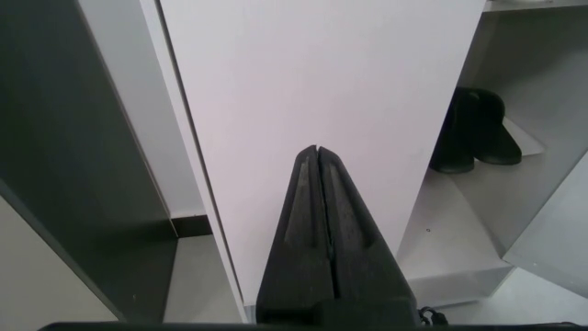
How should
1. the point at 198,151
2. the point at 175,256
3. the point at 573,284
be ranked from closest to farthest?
1. the point at 198,151
2. the point at 573,284
3. the point at 175,256

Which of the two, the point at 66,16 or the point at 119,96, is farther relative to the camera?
the point at 119,96

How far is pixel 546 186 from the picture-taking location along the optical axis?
46.3 cm

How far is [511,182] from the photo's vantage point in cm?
53.6

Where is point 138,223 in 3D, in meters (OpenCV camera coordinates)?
(-0.309, 0.107, 0.585)

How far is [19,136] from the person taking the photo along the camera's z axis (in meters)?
0.323

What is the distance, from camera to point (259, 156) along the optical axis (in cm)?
31.9

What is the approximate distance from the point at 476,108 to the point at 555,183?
0.165 m

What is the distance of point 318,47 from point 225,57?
7.8cm

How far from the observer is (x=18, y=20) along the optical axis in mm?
335

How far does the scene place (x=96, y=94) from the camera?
0.481 metres

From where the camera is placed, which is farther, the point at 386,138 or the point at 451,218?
the point at 451,218

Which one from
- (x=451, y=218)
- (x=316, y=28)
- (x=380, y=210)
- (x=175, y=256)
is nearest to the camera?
(x=316, y=28)

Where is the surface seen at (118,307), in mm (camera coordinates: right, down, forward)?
(-291, 227, 485)

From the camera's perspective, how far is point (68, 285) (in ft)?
1.379

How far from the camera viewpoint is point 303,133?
0.306 metres

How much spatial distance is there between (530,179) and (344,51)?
44.0cm

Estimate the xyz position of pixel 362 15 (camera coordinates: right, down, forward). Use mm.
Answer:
(55, -125, 239)

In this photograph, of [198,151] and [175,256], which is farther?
[175,256]

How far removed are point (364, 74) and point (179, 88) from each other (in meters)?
0.166

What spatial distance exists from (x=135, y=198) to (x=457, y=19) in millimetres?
589

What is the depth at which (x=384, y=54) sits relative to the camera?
0.263 metres

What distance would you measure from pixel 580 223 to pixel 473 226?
18.7cm
